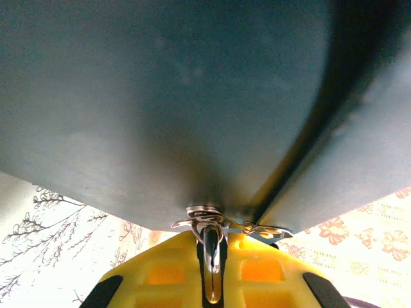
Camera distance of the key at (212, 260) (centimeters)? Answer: around 7 centimeters
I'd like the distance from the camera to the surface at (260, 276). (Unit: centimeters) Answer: around 7 centimeters
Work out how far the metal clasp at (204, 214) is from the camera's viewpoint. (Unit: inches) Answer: around 3 inches
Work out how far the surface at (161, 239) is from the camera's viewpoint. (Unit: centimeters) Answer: around 25 centimeters
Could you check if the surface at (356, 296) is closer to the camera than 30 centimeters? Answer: no
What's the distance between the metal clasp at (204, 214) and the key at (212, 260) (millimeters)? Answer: around 14 millimeters
